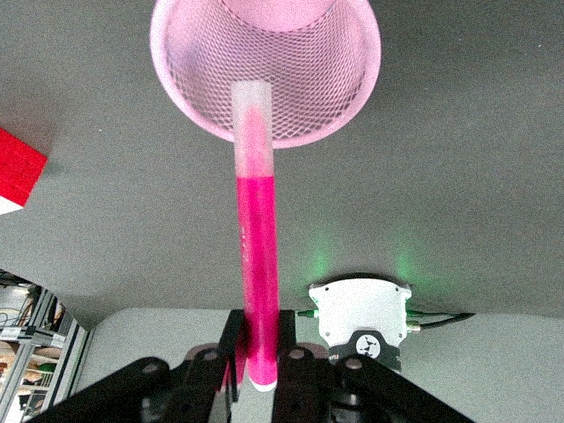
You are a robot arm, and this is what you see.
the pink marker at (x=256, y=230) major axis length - 0.13 m
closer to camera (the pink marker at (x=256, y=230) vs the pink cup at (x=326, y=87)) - the pink marker
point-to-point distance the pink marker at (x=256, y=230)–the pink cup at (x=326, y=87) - 0.09 m
